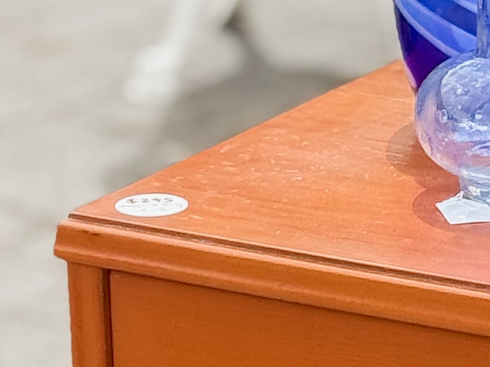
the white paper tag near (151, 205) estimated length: 0.04 m
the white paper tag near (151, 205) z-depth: 1.57 m
